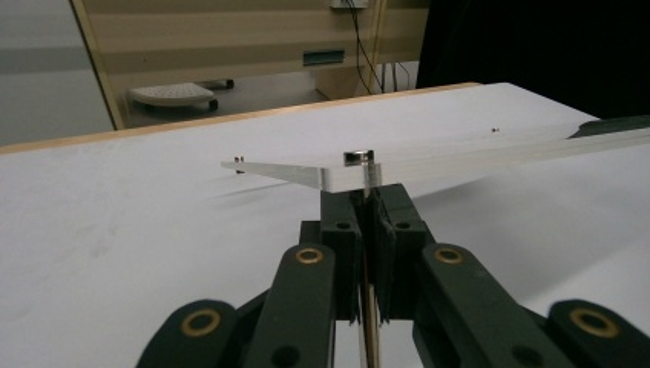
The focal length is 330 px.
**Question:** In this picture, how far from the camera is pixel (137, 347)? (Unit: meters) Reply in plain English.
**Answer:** The camera sees pixel (137, 347) at a depth of 0.190m.

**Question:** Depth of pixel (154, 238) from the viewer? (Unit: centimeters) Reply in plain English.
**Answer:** Looking through the camera, pixel (154, 238) is about 25.9cm away.

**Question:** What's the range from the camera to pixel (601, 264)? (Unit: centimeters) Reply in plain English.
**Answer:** Seen from the camera, pixel (601, 264) lies at a depth of 26.5cm.

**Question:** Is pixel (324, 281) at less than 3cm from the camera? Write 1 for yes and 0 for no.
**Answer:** 0

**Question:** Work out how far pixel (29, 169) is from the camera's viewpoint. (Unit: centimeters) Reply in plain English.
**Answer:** Pixel (29, 169) sits 32.1cm from the camera.

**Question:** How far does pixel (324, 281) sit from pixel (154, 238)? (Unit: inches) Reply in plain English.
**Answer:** Pixel (154, 238) and pixel (324, 281) are 9.5in apart.

